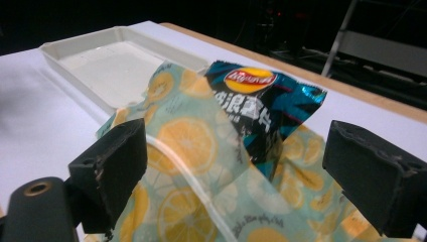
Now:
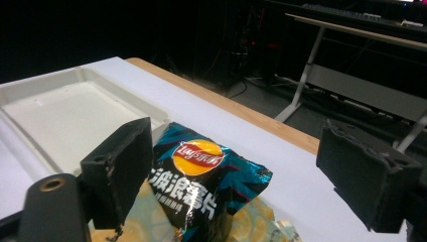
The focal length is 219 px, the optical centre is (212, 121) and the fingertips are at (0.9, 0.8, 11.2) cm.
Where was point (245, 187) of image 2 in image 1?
[297, 110]
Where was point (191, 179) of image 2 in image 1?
[246, 95]
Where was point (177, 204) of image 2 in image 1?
[235, 116]
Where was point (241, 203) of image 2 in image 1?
[291, 127]
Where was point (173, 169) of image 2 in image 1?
[227, 89]
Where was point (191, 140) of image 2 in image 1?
[240, 68]
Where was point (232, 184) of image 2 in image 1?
[283, 107]
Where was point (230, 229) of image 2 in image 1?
[281, 150]
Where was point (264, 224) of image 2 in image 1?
[317, 142]
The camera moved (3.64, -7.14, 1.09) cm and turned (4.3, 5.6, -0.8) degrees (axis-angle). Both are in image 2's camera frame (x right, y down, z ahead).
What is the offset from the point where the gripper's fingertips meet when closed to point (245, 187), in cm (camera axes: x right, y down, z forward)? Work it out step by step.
Same point in image 1: (297, 110)
Lens distortion: small
Without the rotation = (297, 110) rotated by (-4.3, -5.6, 0.8) degrees = (273, 128)
Shift in y = 128 - 187 = -59 px
Pixels from centre = 128 - 121 = 7 px
Depth = (focal length · move down - pixels from centre · move ahead) / shift = (219 · (-7.14) - 7 · 1.09) / (-59) = (-1563.66 - 7.63) / (-59) = -1571.29 / (-59) = 26.6 cm
Right of the camera = (x - centre x) · depth / focal length = (245 - 212) · 26.6 / 219 = 4.0 cm
Down from the camera = (y - centre y) · depth / focal length = (187 - 121) · 26.6 / 219 = 8.0 cm
Offset = (right, down, depth) - fingertips = (4.0, 8.0, 26.6) - (0.9, 0.8, 11.2) = (3.1, 7.2, 15.4) cm
Between the fingers? no
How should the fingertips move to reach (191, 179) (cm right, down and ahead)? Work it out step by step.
Same point in image 1: (246, 95)
Lens distortion: small
Without the rotation = (246, 95) rotated by (-4.3, -5.6, 0.8) degrees = (224, 112)
Shift in y = 112 - 179 = -67 px
Pixels from centre = 112 - 121 = -9 px
Depth = (focal length · move down - pixels from centre · move ahead) / shift = (219 · (-7.14) - (-9) · 1.09) / (-67) = (-1563.66 - (-9.81)) / (-67) = -1553.85 / (-67) = 23.2 cm
Right of the camera = (x - centre x) · depth / focal length = (191 - 212) · 23.2 / 219 = -2.2 cm
Down from the camera = (y - centre y) · depth / focal length = (179 - 121) · 23.2 / 219 = 6.1 cm
Offset = (right, down, depth) - fingertips = (-2.2, 6.1, 23.2) - (0.9, 0.8, 11.2) = (-3.1, 5.3, 12.0) cm
Between the fingers? no
